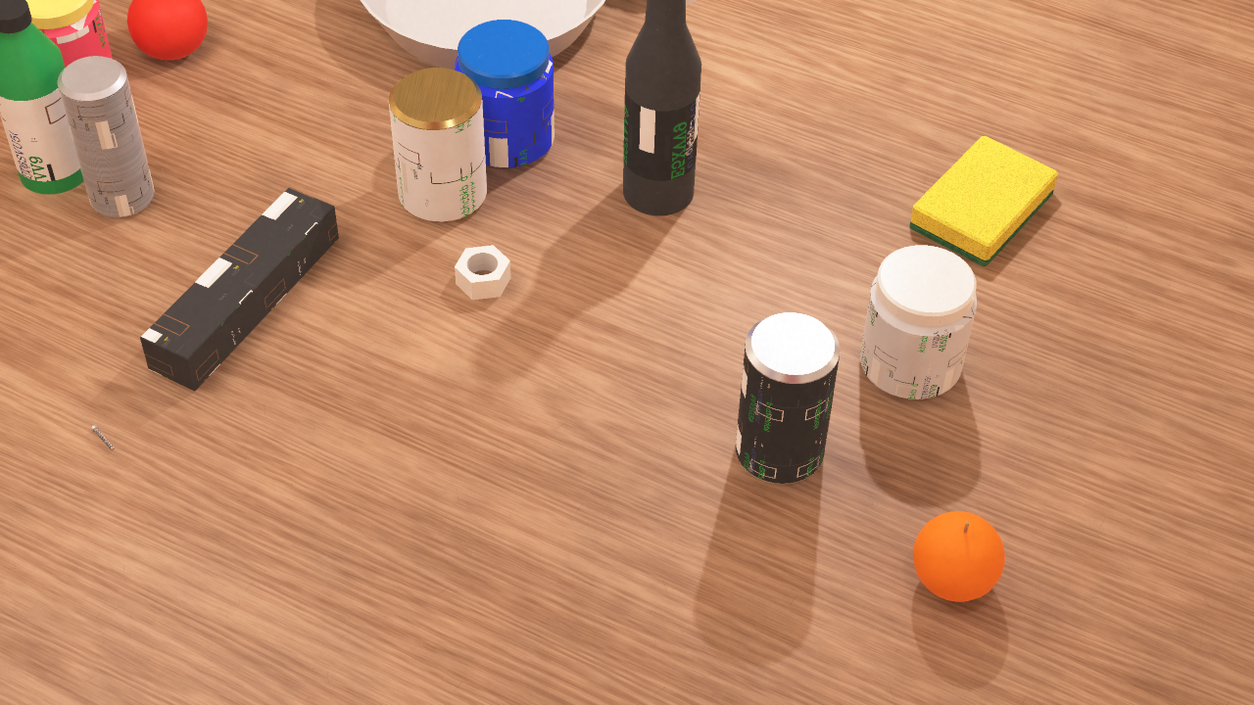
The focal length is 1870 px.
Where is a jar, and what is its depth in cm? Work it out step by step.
Location: (511, 89)
Edge pixels: (489, 21), (536, 160)
Size in the image = √((536 - 489)² + (160 - 21)²) = 147 px
Real size ≈ 12.1 cm
Distance from the camera = focal length × real size / size in the image = 1870 × 12.1 / 147 = 153.9 cm
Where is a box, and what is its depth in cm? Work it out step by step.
Location: (240, 289)
Edge pixels: (158, 373), (326, 202)
Size in the image = √((326 - 158)² + (373 - 202)²) = 240 px
Real size ≈ 19.5 cm
Distance from the camera = focal length × real size / size in the image = 1870 × 19.5 / 240 = 151.9 cm
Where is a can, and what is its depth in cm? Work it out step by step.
Location: (438, 144)
Edge pixels: (433, 67), (442, 221)
Size in the image = √((442 - 433)² + (221 - 67)²) = 154 px
Real size ≈ 12.5 cm
Distance from the camera = focal length × real size / size in the image = 1870 × 12.5 / 154 = 151.8 cm
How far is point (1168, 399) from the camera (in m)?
1.435
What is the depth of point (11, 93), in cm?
148.0
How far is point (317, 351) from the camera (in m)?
1.452
